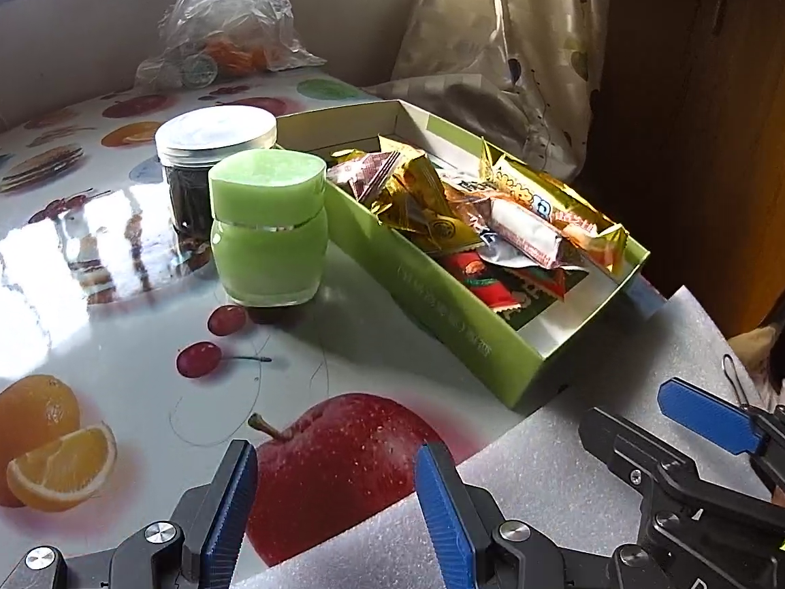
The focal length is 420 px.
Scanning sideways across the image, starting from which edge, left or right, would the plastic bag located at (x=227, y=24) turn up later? right
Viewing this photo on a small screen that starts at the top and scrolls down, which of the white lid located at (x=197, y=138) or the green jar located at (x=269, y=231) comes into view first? the white lid
